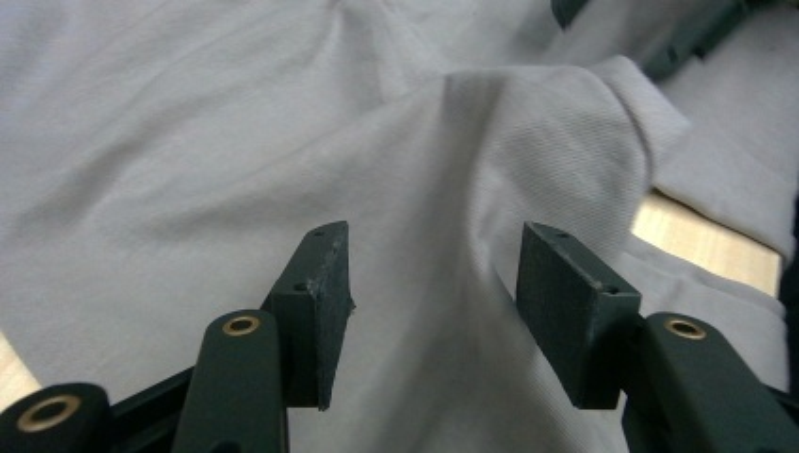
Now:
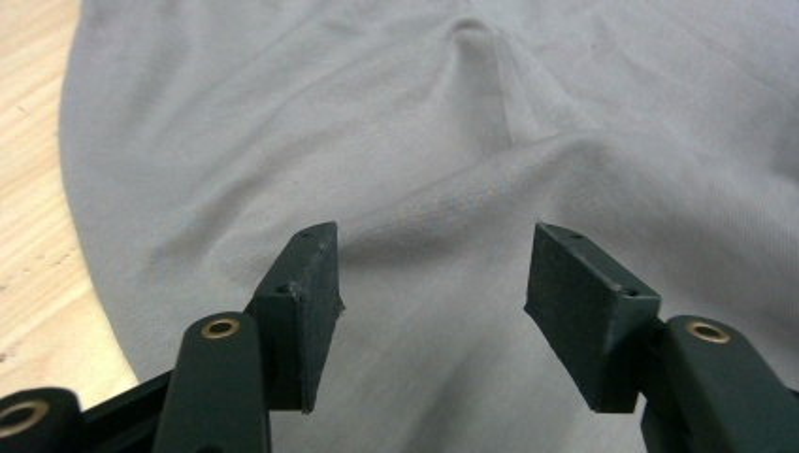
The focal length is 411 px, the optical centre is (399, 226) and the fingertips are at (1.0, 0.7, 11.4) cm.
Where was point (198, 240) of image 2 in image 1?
[73, 205]
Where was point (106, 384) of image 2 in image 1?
out of view
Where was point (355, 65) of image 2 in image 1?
[237, 32]
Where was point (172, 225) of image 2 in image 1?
[39, 190]
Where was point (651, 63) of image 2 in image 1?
[525, 28]
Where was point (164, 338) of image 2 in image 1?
[32, 300]
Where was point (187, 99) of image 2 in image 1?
[61, 67]
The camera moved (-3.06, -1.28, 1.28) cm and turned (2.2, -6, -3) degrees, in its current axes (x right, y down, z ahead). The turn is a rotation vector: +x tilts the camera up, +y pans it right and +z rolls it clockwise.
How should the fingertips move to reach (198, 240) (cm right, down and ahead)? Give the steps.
Match in image 1: (73, 205)
Lens distortion: small
Corrected for the turn = (73, 205) rotated by (-2.2, 6, 3) degrees = (139, 207)
Parallax in x = 139 − 198 = -59 px
Pixels from centre = 139 − 399 = -260 px
Depth = (focal length × move right − pixels from centre × move ahead) / parallax = (411 × (-3.06) − (-260) × 1.28) / (-59) = (-1257.66 − (-332.8)) / (-59) = -924.86 / (-59) = 15.7 cm
Right of the camera = (x − centre x) × depth / focal length = (198 − 399) × 15.7 / 411 = -7.7 cm
Down from the camera = (y − centre y) × depth / focal length = (240 − 226) × 15.7 / 411 = 0.5 cm
Offset = (right, down, depth) − fingertips = (-7.7, 0.5, 15.7) − (1.0, 0.7, 11.4) = (-8.7, -0.2, 4.3) cm
Would closing now pinch that exact spot? no
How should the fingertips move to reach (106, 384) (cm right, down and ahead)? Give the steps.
Match in image 1: out of view, so can't triangulate
Depth by eye ≈ 12.6 cm
Right of the camera = (x − centre x) × depth / focal length = (106 − 399) × 12.6 / 411 = -9.0 cm
Down from the camera = (y − centre y) × depth / focal length = (384 − 226) × 12.6 / 411 = 4.8 cm
Offset = (right, down, depth) − fingertips = (-9.0, 4.8, 12.6) − (1.0, 0.7, 11.4) = (-10.0, 4.1, 1.2) cm
Would closing now pinch that exact spot? no
